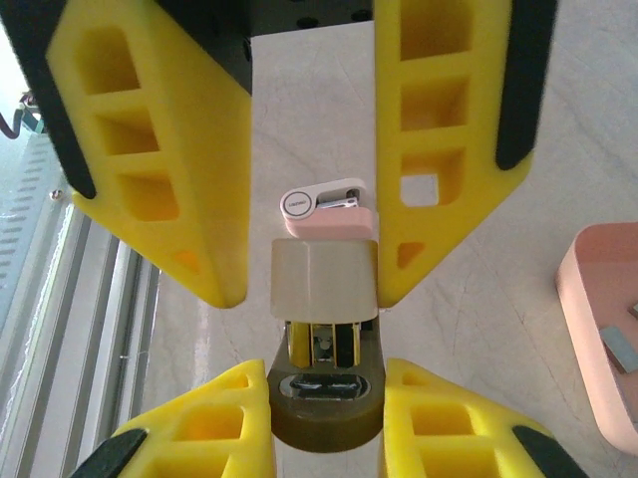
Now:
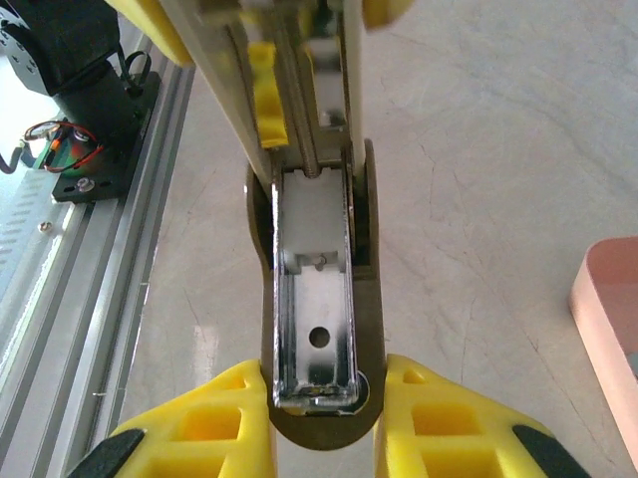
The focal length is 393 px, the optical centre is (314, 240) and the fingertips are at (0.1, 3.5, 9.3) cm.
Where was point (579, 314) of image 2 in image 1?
[564, 291]
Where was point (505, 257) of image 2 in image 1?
[501, 234]
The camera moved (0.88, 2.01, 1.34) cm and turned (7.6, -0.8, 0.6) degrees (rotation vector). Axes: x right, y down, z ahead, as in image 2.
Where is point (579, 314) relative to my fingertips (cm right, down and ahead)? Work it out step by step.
Match in image 1: (564, 291)
Lens distortion: small
Without the rotation = (564, 291) rotated by (-7.6, 0.8, -0.6) degrees = (579, 343)
Parallax in y = 343 − 314 = 29 px
Pixels from centre = 343 − 240 = 103 px
Depth = (focal length × move down − pixels from centre × move ahead) / parallax = (393 × 2.01 − 103 × 1.34) / 29 = (789.93 − 138.02) / 29 = 651.91 / 29 = 22.5 cm
Right of the camera ≈ 15.4 cm
Down from the camera ≈ 4.3 cm
Offset = (right, down, depth) − fingertips = (15.4, 4.3, 22.5) − (0.1, 3.5, 9.3) = (15.3, 0.8, 13.2) cm
Between the fingers? no
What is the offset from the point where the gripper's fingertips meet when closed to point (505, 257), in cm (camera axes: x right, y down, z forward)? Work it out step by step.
Match in image 1: (501, 234)
Lens distortion: small
Without the rotation = (501, 234) rotated by (-7.6, 0.8, -0.6) degrees = (509, 284)
Parallax in y = 284 − 257 = 27 px
Pixels from centre = 284 − 240 = 44 px
Depth = (focal length × move down − pixels from centre × move ahead) / parallax = (393 × 2.01 − 44 × 1.34) / 27 = (789.93 − 58.96) / 27 = 730.97 / 27 = 27.1 cm
Right of the camera = (x − centre x) × depth / focal length = (505 − 314) × 27.1 / 393 = 13.2 cm
Down from the camera = (y − centre y) × depth / focal length = (257 − 240) × 27.1 / 393 = 1.2 cm
Offset = (right, down, depth) − fingertips = (13.2, 1.2, 27.1) − (0.1, 3.5, 9.3) = (13.1, -2.3, 17.8) cm
Between the fingers? no
